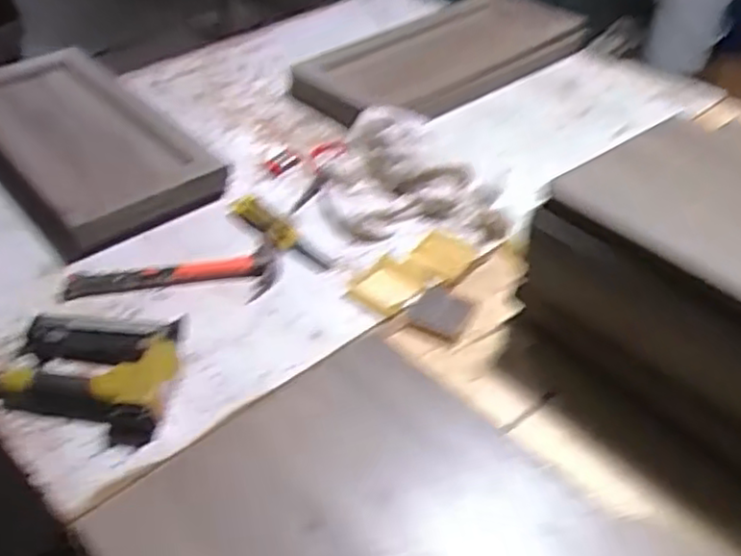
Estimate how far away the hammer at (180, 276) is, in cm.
82.5
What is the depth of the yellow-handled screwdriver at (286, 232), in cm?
89.2
